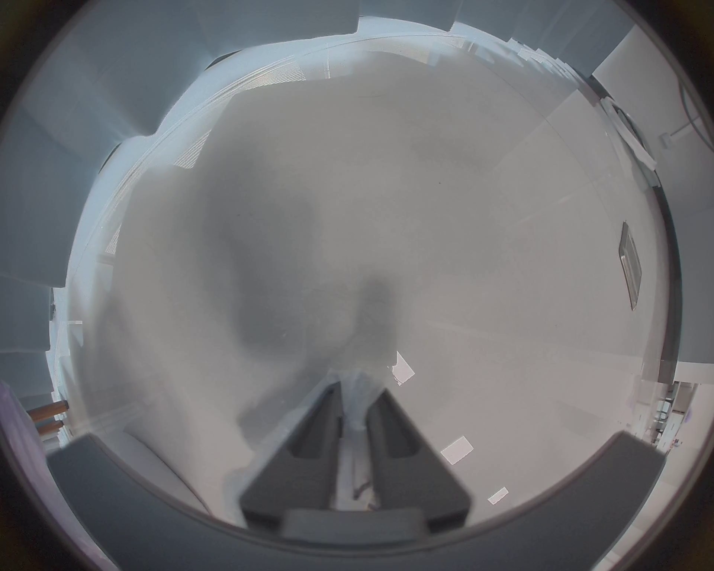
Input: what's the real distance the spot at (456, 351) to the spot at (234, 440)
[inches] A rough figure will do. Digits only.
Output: 7
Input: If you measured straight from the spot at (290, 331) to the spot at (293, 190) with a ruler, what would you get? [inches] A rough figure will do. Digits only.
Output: 4
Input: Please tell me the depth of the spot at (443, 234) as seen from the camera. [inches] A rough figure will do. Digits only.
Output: 5
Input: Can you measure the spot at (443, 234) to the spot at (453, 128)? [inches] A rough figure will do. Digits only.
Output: 5
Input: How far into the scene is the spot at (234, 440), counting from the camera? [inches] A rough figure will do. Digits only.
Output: 4
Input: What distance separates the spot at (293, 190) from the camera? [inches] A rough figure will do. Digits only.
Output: 5
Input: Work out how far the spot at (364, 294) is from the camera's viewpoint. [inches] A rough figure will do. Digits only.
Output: 5
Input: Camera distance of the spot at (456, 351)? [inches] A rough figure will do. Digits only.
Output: 5
